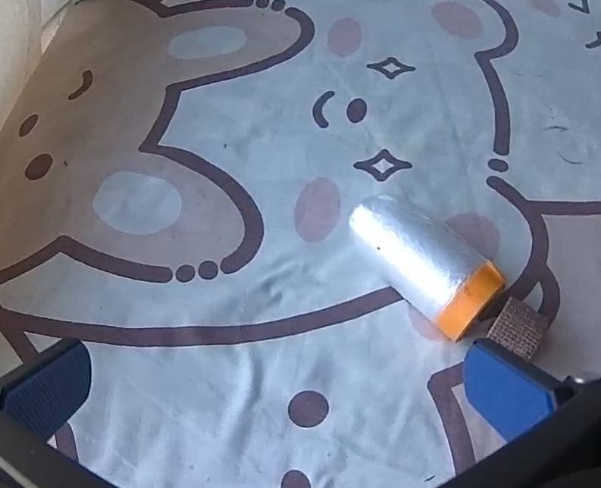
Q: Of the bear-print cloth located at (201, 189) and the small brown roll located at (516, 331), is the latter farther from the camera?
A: no
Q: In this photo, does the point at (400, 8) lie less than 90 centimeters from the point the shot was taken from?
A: yes
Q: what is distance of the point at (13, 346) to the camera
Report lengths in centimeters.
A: 31.7 centimeters, roughly.
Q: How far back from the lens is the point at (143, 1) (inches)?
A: About 19.0 inches.
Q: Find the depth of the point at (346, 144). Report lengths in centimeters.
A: About 38.7 centimeters.
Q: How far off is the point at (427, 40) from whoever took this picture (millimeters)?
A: It's about 447 millimeters away.
